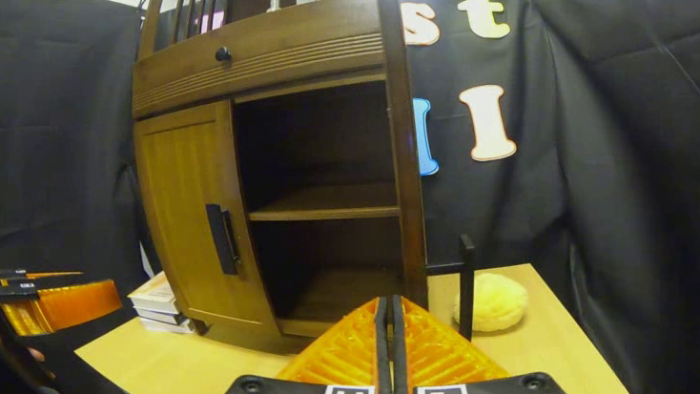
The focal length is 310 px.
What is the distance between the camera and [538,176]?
94.8cm

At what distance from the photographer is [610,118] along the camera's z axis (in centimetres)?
63.4

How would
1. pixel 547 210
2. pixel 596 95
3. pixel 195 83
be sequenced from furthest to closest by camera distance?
pixel 547 210 > pixel 596 95 > pixel 195 83

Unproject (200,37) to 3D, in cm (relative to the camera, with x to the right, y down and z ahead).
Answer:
(-28.8, -31.9, 44.4)

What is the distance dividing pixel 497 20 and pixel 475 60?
25.6 centimetres

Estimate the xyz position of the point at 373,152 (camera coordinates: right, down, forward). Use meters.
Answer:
(0.061, -0.133, 0.794)

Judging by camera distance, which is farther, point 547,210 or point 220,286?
point 547,210

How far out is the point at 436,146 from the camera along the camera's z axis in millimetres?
1020

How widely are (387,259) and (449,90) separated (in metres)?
0.69

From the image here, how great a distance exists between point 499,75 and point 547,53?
9.52 inches

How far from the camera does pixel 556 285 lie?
91.2cm

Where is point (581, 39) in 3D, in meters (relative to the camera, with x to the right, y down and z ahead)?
(0.732, -0.565, 0.646)

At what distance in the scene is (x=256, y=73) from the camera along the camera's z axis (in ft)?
1.42

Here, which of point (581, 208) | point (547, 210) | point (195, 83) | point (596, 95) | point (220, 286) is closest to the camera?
point (195, 83)

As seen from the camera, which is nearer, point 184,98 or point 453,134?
point 184,98

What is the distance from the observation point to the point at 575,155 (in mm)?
803

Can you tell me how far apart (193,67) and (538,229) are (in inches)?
46.42

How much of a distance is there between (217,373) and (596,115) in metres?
1.29

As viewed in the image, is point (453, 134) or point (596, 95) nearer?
point (596, 95)

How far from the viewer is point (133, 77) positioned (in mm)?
491

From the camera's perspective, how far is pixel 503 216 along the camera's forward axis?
3.325 feet

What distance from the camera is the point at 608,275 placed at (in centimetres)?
67.1

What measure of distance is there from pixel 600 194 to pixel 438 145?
59.0cm
